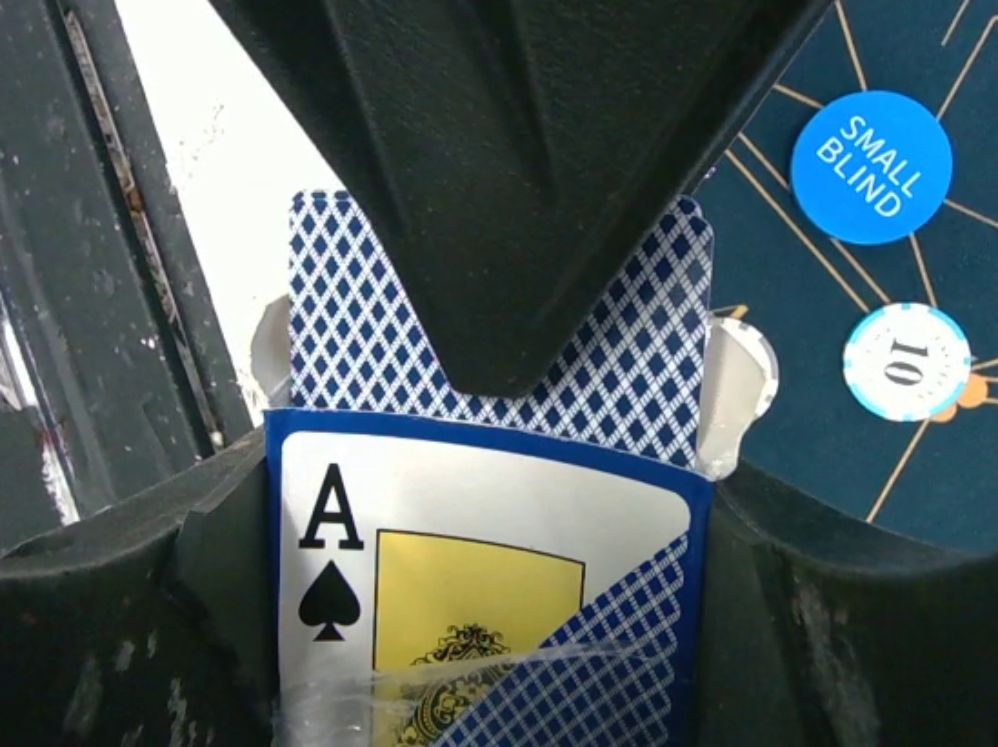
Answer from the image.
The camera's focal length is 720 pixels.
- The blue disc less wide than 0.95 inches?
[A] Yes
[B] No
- [B]
